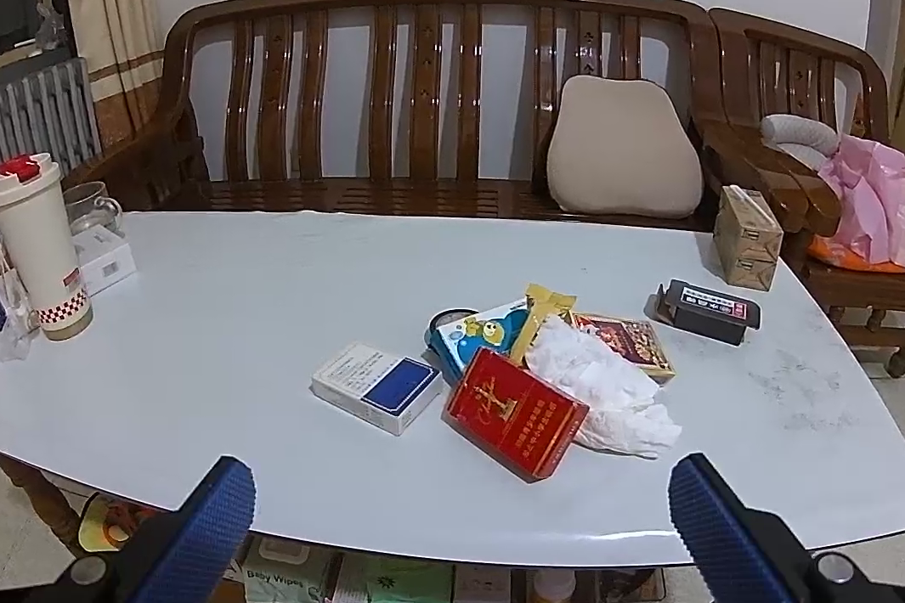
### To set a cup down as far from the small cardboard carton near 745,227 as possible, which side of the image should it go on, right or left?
Left.

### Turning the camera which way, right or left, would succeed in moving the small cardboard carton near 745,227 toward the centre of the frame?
Right.

